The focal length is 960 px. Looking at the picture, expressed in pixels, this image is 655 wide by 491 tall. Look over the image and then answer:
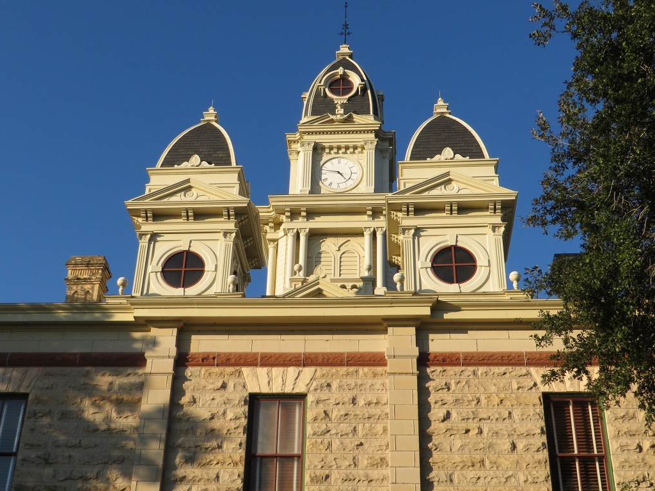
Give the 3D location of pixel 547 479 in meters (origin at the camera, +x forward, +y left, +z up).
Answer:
(16.57, -3.75, -3.99)

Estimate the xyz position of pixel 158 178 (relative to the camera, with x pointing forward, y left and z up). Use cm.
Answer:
(3260, 576, 230)

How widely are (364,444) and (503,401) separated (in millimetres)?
2630

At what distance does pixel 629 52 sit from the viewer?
16211 millimetres

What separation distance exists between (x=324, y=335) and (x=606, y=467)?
218 inches

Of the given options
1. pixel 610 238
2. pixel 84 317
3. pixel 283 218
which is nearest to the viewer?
pixel 610 238

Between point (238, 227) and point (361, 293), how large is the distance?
6.73 m

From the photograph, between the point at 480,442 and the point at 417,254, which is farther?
the point at 417,254

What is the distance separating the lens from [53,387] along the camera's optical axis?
58.9ft

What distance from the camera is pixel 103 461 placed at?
17.0 meters

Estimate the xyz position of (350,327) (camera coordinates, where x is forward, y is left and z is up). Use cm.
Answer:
(1842, -43, -157)

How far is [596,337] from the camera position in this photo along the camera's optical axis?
1597 cm

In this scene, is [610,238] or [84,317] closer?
[610,238]

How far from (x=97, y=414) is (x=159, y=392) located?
1.20 m

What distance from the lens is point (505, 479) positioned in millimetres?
16566

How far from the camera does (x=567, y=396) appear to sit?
691 inches

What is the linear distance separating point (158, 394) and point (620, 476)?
8.24 metres

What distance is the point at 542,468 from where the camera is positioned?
1668cm

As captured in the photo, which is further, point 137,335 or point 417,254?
point 417,254

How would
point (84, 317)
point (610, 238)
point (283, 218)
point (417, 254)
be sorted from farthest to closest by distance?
point (283, 218) → point (417, 254) → point (84, 317) → point (610, 238)

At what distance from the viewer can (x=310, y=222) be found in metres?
33.8

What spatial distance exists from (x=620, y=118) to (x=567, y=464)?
6017mm

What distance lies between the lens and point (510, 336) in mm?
18252
